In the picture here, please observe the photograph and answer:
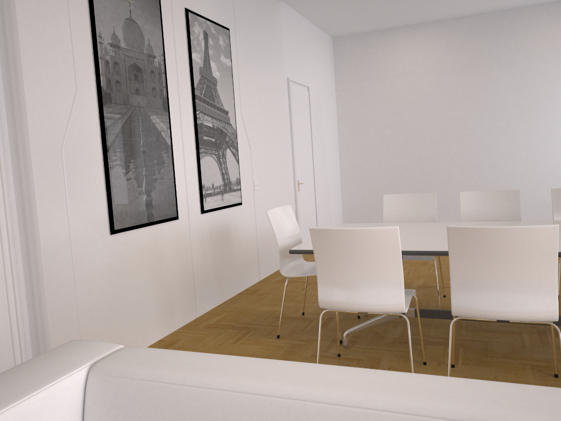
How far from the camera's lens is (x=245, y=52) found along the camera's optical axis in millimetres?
5227

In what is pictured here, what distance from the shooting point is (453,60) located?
8.19 metres

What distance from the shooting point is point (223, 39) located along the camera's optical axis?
4737 millimetres

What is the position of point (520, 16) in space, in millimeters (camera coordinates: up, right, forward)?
(2928, 3824, 7750)

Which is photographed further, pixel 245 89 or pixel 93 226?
pixel 245 89

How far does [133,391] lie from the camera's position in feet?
3.41

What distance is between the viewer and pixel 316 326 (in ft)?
12.3

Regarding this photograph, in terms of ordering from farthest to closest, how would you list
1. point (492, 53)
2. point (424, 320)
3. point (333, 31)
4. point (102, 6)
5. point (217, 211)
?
point (333, 31), point (492, 53), point (217, 211), point (424, 320), point (102, 6)

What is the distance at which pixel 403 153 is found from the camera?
28.4 feet

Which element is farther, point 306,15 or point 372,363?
point 306,15

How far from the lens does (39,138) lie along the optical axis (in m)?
2.75

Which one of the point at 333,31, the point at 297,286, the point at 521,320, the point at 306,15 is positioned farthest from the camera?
the point at 333,31

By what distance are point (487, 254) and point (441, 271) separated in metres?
2.04

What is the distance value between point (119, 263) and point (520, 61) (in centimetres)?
720

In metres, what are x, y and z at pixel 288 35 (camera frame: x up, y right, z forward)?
(2.32, 0.11, 6.87)

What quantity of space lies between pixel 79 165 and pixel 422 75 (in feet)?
22.3

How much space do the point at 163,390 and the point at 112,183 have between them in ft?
8.11

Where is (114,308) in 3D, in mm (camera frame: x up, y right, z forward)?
(-725, -1117, 3264)

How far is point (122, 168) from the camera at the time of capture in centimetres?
336

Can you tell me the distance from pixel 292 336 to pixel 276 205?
8.11 feet

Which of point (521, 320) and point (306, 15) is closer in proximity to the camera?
point (521, 320)

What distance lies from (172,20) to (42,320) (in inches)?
99.9

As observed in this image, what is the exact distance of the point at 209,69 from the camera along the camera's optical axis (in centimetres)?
447
